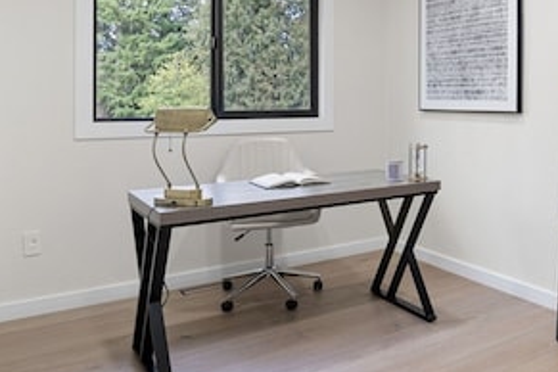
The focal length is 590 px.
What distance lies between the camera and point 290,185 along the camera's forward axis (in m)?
2.93

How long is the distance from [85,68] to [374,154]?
2.05 metres

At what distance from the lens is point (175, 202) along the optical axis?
2.53 meters

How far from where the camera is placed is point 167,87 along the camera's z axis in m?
3.74

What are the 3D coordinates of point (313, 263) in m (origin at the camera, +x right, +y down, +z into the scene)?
(0.27, 0.52, 4.23)

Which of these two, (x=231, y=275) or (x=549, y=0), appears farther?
(x=231, y=275)

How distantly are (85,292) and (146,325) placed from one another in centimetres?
93

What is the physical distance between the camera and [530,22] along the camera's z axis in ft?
9.94

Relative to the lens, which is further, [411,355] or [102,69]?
[102,69]

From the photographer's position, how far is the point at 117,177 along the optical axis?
3.65 metres

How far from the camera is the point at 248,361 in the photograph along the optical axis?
2830mm

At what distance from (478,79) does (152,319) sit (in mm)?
2226

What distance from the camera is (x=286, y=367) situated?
8.98ft

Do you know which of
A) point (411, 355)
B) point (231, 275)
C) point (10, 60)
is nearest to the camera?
point (411, 355)

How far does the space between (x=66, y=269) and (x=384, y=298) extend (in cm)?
176

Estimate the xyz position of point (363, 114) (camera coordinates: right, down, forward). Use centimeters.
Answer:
(63, -53, 430)

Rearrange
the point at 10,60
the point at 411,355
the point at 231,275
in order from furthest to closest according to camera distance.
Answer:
the point at 231,275 → the point at 10,60 → the point at 411,355

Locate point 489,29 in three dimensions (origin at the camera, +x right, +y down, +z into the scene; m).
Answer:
(1.26, -0.93, 3.29)

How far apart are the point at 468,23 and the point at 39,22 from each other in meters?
2.43

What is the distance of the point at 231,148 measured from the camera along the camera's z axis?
3.81m

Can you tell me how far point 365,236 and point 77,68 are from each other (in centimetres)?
224

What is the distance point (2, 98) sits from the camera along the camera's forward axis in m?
3.33

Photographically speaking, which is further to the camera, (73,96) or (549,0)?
(73,96)
